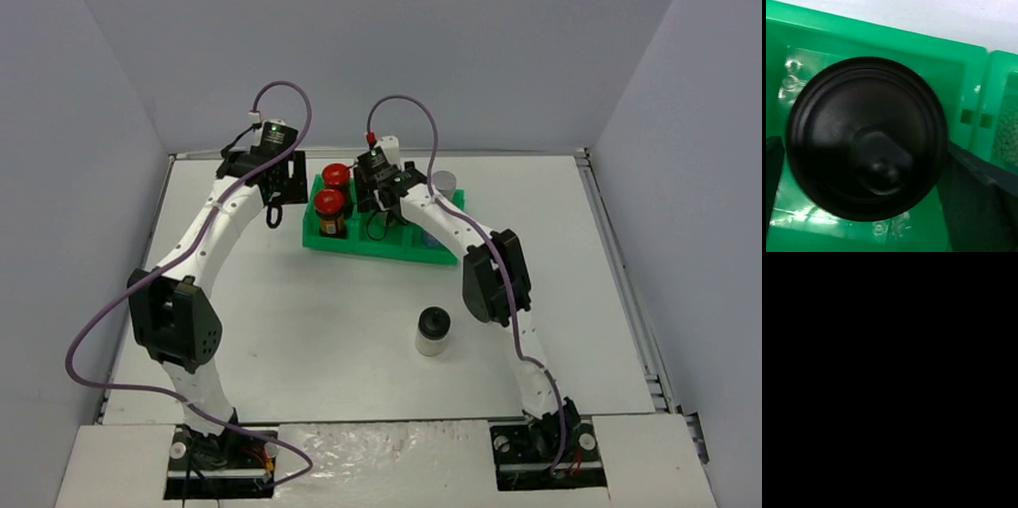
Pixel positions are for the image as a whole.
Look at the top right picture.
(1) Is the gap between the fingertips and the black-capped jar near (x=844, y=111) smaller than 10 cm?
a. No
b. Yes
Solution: b.
